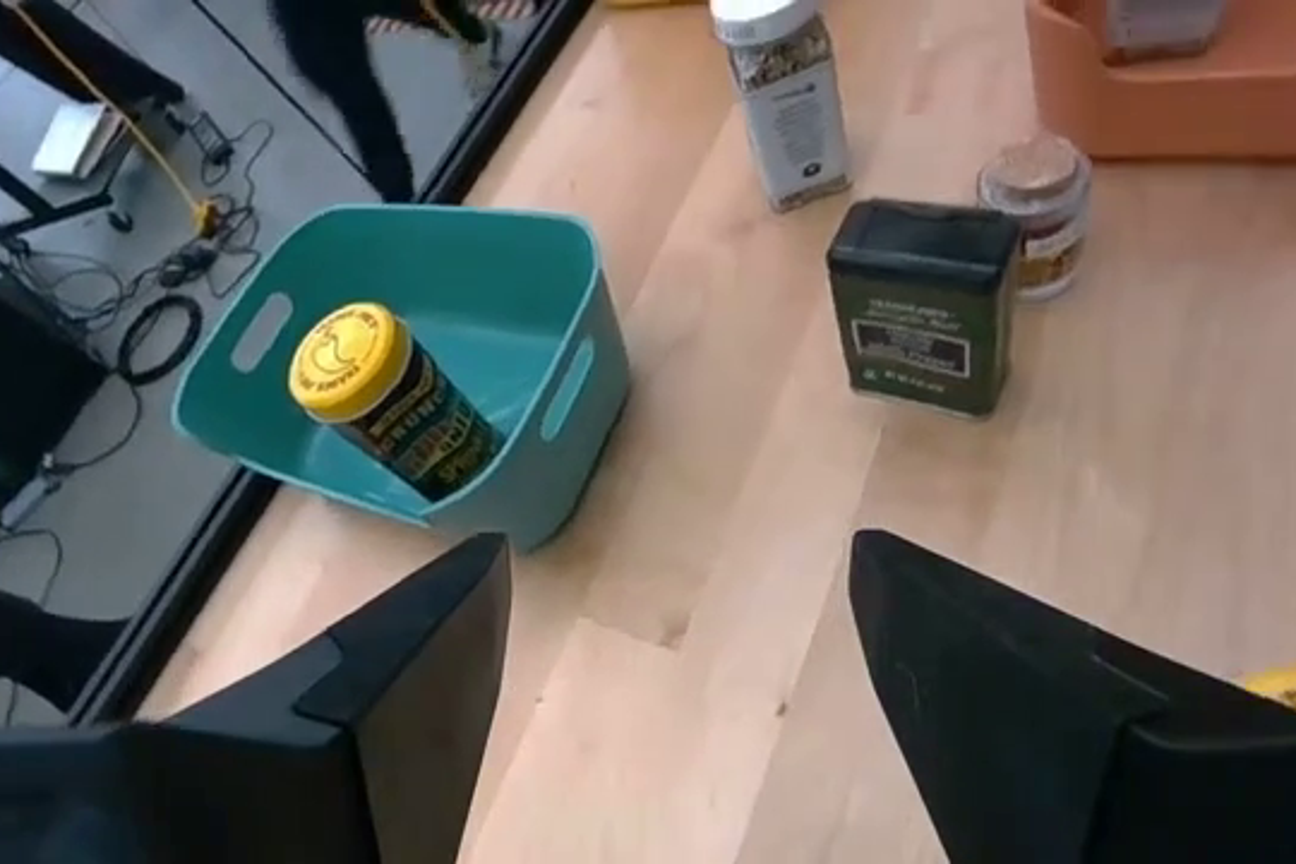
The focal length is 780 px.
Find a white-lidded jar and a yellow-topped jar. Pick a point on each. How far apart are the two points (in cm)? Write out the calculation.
White-lidded jar: at (810, 111), depth ≈ 35.0 cm
Yellow-topped jar: at (370, 387), depth ≈ 28.7 cm
Offset across the image ≈ 22.1 cm
Depth offset = 35.0 − 28.7 = 6.3 cm
Distance = √(offset across the image² + depth offset²) = √(22.1² + 6.3²) = 23.0 cm
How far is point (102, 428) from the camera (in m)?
2.088
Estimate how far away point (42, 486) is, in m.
2.056
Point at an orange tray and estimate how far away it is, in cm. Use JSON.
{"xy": [1256, 99], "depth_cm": 28.7}
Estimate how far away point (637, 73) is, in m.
0.507
